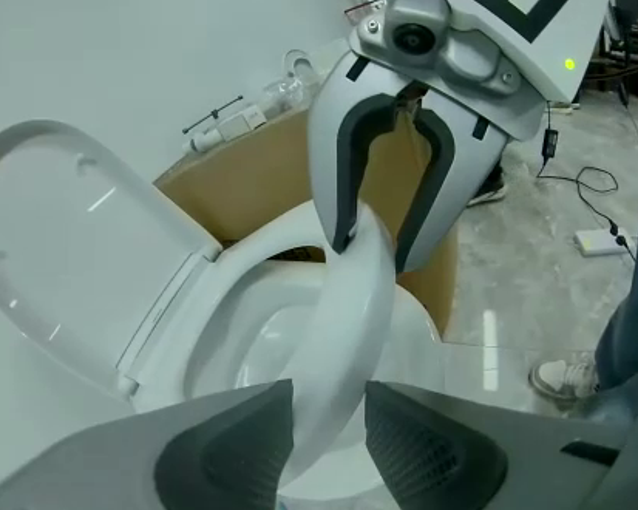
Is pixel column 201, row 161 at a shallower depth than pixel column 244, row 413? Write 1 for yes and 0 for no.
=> 0
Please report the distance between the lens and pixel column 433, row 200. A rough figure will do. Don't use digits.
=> Eleven centimetres.
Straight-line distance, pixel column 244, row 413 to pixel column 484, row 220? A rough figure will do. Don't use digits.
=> One hundred ten centimetres.
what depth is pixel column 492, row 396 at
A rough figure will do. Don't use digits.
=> Forty-seven centimetres.
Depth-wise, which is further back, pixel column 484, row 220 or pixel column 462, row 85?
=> Pixel column 484, row 220.
